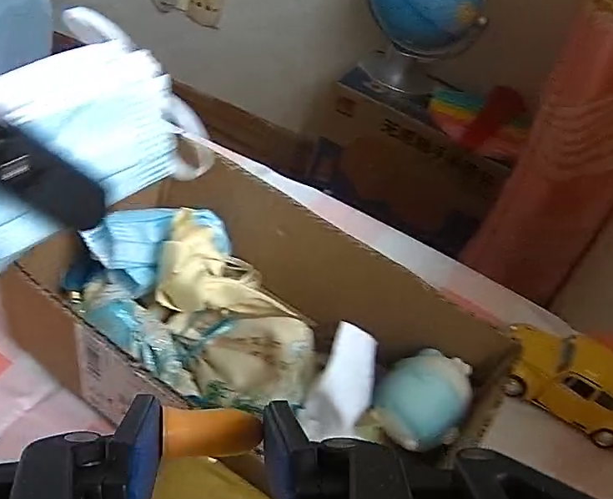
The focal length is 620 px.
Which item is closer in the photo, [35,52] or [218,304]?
[218,304]

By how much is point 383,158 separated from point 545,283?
356mm

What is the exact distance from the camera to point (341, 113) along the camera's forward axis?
3.460 feet

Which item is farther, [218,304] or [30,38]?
[30,38]

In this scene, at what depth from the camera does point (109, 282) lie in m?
0.30

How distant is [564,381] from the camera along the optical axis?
0.35 meters

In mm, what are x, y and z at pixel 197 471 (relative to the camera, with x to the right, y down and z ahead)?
(-39, 82, 218)

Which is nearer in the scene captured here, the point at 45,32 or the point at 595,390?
the point at 595,390

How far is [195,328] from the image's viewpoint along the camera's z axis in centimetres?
29.7

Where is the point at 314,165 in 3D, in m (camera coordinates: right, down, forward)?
(0.017, -0.153, 1.136)

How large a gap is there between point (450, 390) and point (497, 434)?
80mm

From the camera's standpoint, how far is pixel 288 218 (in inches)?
13.31

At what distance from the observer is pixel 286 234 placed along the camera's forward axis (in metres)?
0.34

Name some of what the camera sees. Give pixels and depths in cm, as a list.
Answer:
- cardboard box (401, 281): 32.0 cm
- plush toy (426, 394): 28.8 cm

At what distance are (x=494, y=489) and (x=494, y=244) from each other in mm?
828

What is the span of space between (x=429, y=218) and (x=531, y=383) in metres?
0.74

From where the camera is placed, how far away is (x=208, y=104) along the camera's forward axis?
4.739ft

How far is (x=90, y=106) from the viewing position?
0.16 meters
